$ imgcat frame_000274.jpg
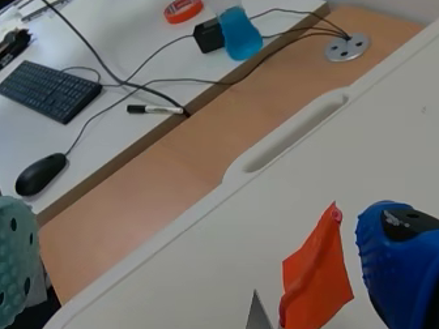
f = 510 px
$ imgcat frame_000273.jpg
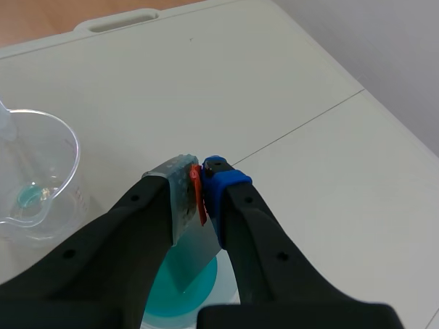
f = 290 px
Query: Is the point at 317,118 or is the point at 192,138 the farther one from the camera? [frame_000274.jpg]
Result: point at 192,138
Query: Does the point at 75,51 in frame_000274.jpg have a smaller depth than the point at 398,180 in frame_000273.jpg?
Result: Nope
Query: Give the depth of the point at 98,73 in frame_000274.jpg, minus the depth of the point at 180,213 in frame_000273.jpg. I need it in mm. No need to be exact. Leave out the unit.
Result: 1007
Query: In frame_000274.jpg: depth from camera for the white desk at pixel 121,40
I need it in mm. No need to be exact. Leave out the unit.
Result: 1202
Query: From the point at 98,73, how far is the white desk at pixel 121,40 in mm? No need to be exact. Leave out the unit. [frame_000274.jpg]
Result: 123
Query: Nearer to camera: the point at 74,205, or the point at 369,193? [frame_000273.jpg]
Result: point at 74,205
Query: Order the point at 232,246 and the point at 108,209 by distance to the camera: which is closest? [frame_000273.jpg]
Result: point at 232,246
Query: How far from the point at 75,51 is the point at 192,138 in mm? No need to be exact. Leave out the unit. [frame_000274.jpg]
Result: 571
